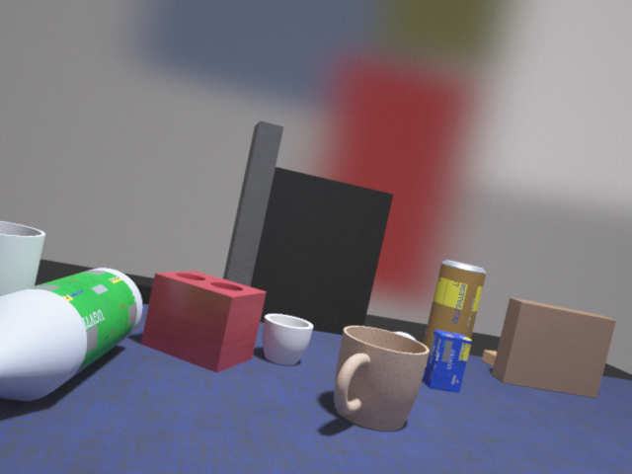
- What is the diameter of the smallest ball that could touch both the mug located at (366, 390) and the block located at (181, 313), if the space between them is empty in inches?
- roughly 3.9 inches
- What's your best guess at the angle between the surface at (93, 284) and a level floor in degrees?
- roughly 19°
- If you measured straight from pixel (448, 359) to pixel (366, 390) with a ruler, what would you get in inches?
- roughly 7.0 inches
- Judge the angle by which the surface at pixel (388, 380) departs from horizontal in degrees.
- roughly 88°
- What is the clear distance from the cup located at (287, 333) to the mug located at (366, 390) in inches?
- roughly 2.8 inches
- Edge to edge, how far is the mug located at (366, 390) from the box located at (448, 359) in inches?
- roughly 3.9 inches
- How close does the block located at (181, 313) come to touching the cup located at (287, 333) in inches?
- roughly 0.4 inches
